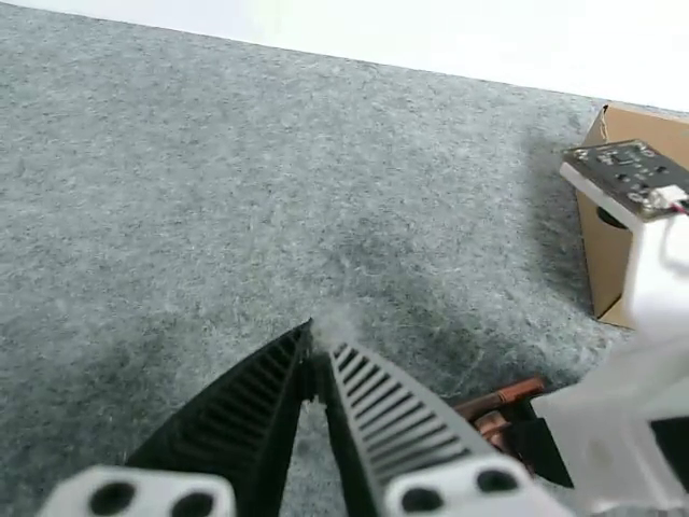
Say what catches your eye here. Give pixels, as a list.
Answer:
- box (614,231)

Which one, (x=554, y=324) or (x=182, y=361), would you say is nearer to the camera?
(x=182, y=361)

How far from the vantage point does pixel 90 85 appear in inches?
15.37

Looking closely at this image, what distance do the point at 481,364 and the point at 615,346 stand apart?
80 mm

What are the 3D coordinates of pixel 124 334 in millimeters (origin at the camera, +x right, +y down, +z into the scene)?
(-111, 39, 246)

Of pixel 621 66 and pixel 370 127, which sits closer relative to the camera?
pixel 370 127

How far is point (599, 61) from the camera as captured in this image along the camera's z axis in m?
0.433

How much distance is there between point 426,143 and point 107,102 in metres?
0.250

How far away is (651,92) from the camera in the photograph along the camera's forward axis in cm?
44.7

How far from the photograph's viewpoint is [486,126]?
405 mm

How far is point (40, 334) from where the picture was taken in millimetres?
241

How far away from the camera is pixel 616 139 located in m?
0.354

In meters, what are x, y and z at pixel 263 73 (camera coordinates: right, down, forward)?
(-0.072, -0.162, 0.428)

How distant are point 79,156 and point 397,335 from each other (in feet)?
0.812

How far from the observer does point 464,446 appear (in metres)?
0.084

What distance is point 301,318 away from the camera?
0.861 ft

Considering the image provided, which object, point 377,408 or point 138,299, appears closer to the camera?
point 377,408

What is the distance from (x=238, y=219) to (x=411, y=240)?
11.1 cm
